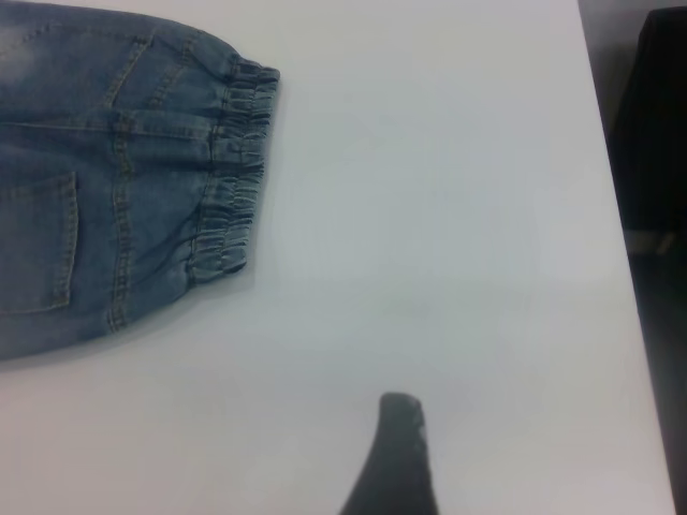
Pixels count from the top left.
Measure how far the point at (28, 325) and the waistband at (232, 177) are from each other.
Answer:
~18.2 centimeters
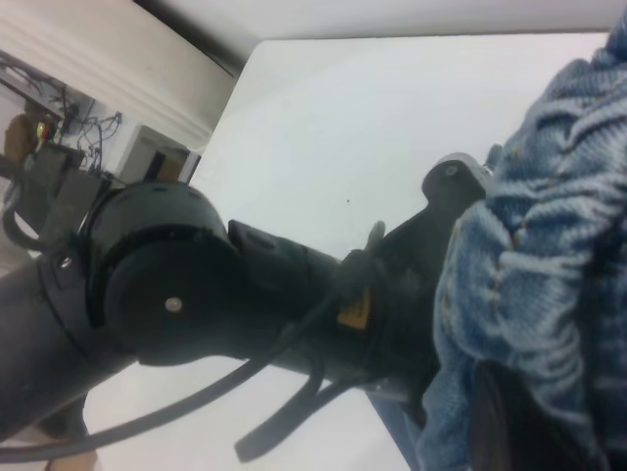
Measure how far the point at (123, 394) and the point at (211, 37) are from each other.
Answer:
~56.0 centimeters
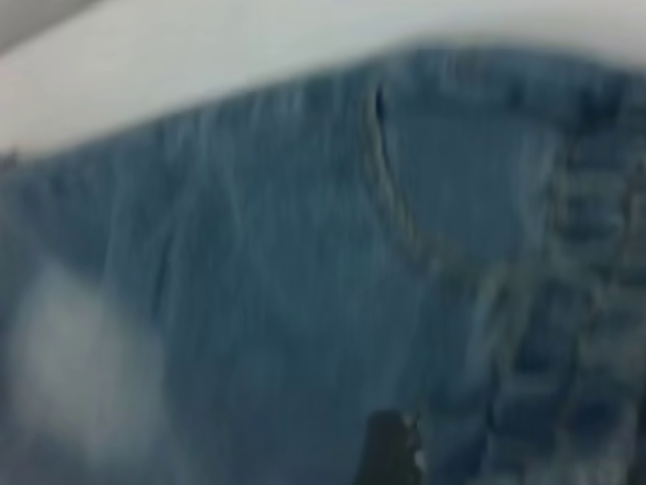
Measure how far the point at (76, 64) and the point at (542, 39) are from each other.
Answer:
~32.3 centimeters
